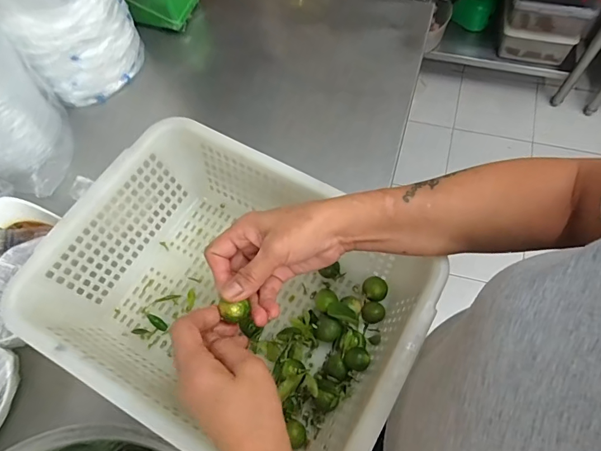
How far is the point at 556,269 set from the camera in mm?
227

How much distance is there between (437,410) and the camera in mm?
255

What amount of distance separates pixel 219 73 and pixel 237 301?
42.3 centimetres

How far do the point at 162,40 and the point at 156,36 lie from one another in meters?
0.011

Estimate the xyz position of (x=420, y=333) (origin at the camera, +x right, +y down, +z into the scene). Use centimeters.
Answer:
(10.3, 9.3, 34.1)

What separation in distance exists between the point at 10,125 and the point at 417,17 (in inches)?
23.37

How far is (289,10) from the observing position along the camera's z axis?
714 millimetres

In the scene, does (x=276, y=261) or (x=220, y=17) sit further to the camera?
(x=220, y=17)

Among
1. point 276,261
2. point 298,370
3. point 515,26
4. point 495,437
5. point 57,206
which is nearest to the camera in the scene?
point 495,437

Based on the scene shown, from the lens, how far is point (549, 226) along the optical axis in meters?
0.330

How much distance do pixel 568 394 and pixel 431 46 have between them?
5.466 ft

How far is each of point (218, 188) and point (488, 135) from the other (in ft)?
4.818

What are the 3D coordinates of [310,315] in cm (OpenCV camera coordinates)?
(1.3, 10.0, 45.1)

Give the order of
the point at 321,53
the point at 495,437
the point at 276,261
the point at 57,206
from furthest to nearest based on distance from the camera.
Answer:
the point at 321,53 > the point at 57,206 > the point at 276,261 > the point at 495,437

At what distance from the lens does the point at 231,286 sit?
33.4 cm

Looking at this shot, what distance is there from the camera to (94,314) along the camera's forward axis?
1.547ft

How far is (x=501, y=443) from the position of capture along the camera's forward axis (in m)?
0.198

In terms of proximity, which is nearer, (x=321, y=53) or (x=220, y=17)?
(x=321, y=53)

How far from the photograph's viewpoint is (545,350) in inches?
8.11

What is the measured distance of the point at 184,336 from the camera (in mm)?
299

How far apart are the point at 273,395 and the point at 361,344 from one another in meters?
0.151

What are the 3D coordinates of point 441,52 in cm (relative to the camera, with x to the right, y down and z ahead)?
(57.0, -68.4, 163.5)

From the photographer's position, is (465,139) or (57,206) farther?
(465,139)
